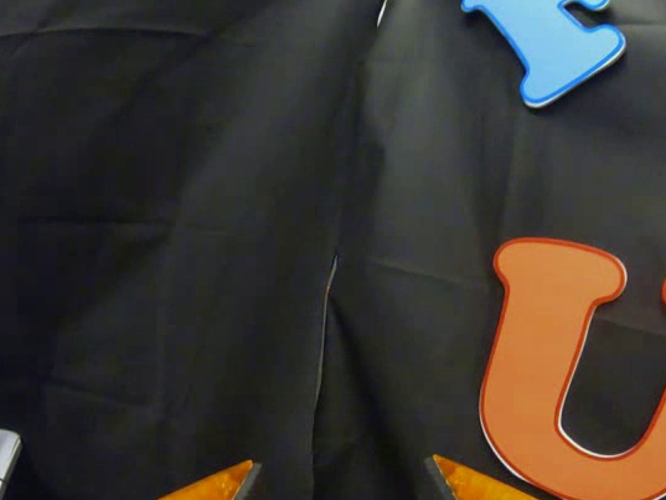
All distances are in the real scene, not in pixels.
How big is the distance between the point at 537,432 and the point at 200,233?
51.8cm

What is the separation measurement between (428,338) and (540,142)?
29.9 centimetres

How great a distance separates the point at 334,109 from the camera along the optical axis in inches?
23.31

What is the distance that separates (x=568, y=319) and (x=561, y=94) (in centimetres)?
28.8

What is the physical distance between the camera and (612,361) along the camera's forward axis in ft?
0.933

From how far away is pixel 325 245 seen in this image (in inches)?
23.55

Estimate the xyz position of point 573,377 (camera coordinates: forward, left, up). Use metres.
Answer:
(0.311, -0.231, -0.133)

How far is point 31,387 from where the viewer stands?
51.8 cm

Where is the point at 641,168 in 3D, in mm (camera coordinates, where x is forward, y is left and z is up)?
(293, -295, 102)

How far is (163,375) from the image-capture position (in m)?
0.553

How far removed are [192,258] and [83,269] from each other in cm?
18.3

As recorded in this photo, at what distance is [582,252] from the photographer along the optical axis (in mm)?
336

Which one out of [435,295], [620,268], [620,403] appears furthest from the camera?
[435,295]

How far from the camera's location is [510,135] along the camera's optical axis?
1.420ft

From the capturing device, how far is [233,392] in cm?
56.4

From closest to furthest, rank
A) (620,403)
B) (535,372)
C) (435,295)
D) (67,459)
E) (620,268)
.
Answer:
(620,403), (620,268), (535,372), (435,295), (67,459)

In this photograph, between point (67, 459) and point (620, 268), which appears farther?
point (67, 459)

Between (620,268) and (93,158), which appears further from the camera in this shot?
(93,158)

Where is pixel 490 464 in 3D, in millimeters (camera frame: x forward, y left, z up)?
(353, -175, -265)

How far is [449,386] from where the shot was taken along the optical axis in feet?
1.391

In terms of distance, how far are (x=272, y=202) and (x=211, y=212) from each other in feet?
0.296

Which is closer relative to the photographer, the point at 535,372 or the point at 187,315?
the point at 535,372

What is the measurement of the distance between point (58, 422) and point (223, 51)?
0.770m
